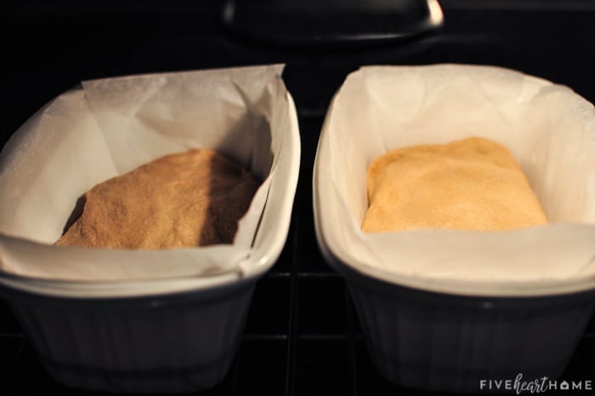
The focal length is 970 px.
Question: How far into the scene is the pale dough loaf seen at (167, 205), counting from the camera in centimetres? A rough figure will do. Reply in plain English.
Answer: Its depth is about 48cm.

